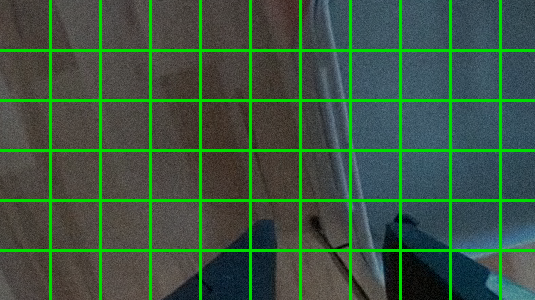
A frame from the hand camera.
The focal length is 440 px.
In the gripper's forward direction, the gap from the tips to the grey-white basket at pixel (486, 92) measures 0.18 meters.
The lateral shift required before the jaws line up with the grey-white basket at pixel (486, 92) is 0.11 meters right.
